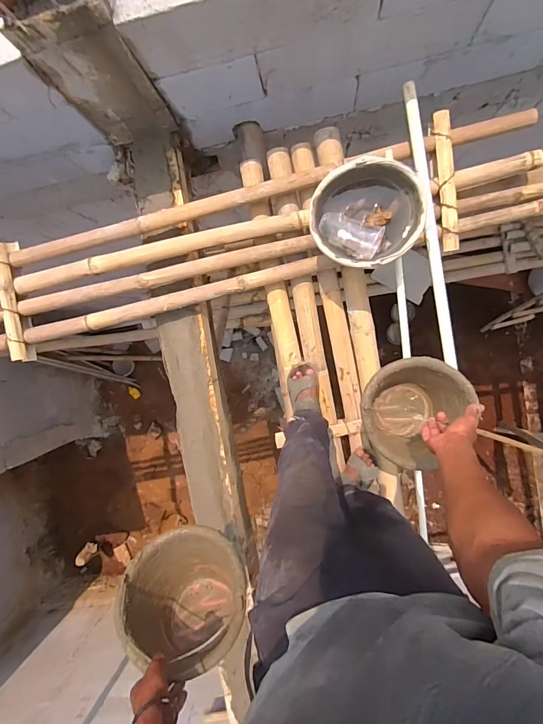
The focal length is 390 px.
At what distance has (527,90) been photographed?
1.462 meters

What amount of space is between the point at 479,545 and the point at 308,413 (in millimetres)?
748

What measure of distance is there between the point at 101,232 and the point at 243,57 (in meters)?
0.647

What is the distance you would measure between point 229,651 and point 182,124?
1.441 metres

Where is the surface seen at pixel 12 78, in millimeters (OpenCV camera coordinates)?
(-681, -745, 1025)

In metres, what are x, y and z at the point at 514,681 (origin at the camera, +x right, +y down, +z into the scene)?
(0.137, 0.180, 0.220)

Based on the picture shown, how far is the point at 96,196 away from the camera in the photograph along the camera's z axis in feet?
6.066

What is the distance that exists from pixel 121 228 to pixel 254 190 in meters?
0.446

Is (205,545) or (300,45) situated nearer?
(205,545)

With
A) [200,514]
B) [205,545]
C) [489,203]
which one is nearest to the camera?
[205,545]

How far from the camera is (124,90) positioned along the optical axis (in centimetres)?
108.8

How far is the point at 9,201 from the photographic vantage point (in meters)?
1.678

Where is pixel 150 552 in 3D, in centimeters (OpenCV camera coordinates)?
(-25.5, 40.1, 82.2)

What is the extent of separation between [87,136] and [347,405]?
1.272 metres

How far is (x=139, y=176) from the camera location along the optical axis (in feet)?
4.376

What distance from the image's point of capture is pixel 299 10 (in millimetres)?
906

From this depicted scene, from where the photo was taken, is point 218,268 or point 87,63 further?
point 218,268

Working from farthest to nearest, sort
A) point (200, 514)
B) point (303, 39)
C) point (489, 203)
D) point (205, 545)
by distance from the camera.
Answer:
1. point (200, 514)
2. point (489, 203)
3. point (303, 39)
4. point (205, 545)

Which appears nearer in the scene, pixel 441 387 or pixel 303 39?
pixel 441 387

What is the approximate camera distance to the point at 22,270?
1.320 m

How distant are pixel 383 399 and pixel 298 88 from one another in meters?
0.990

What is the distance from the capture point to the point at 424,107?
1.404m

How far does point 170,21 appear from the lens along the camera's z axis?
0.898m
